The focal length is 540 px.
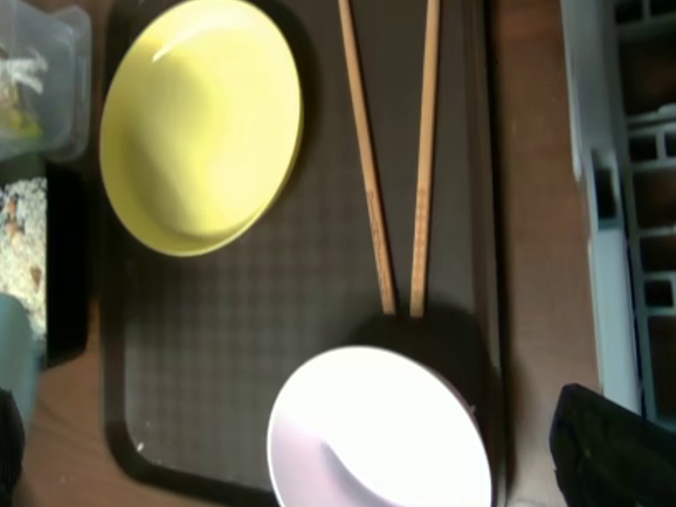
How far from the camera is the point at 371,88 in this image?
1.086 feet

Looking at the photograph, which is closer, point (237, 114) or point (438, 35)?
point (438, 35)

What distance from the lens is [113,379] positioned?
420 mm

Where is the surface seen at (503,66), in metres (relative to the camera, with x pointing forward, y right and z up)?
(0.299, 0.088, 0.101)

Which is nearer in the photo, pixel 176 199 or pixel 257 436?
pixel 257 436

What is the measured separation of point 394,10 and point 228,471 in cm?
32.1

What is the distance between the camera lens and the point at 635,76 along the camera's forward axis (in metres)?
0.270

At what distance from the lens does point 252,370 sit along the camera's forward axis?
36.3cm

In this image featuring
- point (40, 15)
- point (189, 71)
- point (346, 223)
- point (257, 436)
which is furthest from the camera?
point (40, 15)

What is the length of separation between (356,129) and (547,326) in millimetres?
156

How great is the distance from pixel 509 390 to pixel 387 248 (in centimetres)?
10.0

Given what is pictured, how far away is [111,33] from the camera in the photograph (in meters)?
0.428

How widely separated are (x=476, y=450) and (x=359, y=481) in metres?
0.098

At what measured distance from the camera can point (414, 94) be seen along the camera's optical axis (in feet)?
1.049

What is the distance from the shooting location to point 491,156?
0.300 m

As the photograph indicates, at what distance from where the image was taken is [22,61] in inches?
15.83

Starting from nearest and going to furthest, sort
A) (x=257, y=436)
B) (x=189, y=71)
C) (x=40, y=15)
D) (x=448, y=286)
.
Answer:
(x=448, y=286), (x=257, y=436), (x=189, y=71), (x=40, y=15)

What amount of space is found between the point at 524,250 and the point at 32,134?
38.1 cm

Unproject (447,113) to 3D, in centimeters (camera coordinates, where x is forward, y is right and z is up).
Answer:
(31.1, 6.1, 8.0)

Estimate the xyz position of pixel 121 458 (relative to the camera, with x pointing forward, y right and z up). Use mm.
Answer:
(405, -169, -160)

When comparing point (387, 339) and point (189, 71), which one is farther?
point (189, 71)

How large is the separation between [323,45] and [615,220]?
0.730 ft

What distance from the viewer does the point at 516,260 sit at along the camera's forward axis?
0.965 feet
